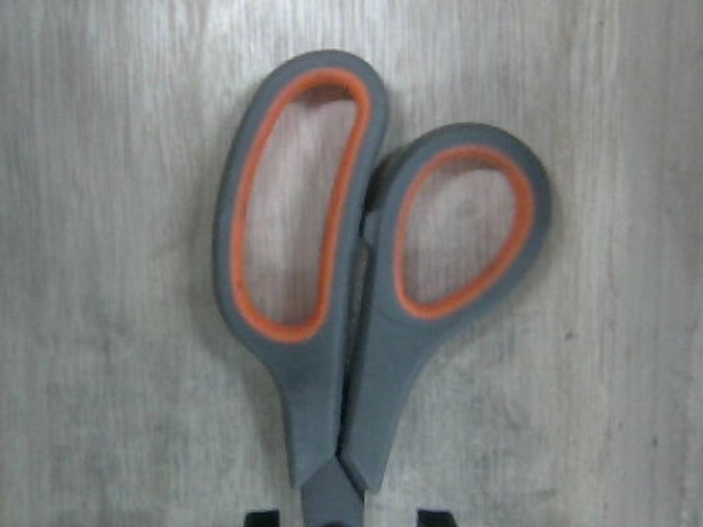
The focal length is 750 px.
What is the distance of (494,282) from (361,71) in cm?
5.9

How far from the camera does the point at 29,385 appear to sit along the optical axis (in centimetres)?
18.2

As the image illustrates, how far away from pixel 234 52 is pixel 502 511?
5.29 inches

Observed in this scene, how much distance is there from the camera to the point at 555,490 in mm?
198

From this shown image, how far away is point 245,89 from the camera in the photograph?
0.588 ft

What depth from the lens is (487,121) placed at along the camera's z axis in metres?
0.186

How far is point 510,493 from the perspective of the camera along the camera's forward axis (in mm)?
197

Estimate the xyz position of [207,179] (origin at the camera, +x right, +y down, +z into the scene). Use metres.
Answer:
(-0.035, -0.020, 0.181)

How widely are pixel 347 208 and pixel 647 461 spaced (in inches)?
3.67

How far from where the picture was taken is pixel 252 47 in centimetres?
17.8

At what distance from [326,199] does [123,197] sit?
50 millimetres

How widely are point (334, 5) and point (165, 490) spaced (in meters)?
0.128

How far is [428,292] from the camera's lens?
188mm

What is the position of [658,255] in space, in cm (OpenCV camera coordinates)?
(7.2, -0.2, 18.3)

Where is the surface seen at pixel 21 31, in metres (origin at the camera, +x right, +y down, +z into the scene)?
(-0.078, -0.055, 0.172)

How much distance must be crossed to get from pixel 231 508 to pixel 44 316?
0.224 ft

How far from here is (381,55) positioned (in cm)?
18.1

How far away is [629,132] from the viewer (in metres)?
0.188
